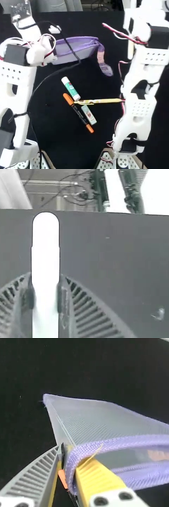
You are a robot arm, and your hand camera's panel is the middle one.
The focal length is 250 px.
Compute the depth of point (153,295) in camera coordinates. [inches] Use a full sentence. In this image, the depth of point (153,295) is roughly 14.2 inches.
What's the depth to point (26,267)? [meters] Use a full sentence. Measured from the camera, point (26,267) is 0.359 meters away.
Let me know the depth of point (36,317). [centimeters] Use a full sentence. Point (36,317) appears at a camera distance of 13.6 centimeters.
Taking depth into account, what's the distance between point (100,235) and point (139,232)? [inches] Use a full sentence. A string stretched from point (100,235) to point (139,232) would measure 2.5 inches.
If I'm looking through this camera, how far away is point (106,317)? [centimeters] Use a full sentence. Relative to the camera, point (106,317) sits at a depth of 9.9 centimeters.
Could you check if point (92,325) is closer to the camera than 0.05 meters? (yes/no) no
